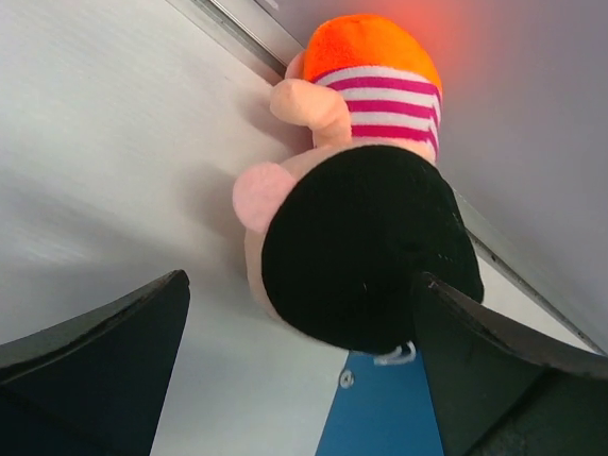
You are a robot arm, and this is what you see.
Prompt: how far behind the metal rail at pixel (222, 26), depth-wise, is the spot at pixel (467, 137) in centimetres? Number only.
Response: 6.4

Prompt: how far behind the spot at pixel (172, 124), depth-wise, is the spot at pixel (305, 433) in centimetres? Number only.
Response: 4.1

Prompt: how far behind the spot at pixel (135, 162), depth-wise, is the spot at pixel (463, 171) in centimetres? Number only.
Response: 13.3

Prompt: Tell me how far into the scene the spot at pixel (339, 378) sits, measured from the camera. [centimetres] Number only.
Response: 26.0

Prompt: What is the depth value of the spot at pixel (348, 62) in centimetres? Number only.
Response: 20.9

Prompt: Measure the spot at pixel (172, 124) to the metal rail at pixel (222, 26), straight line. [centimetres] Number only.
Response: 6.6

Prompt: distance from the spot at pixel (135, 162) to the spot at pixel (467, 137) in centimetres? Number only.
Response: 21.7

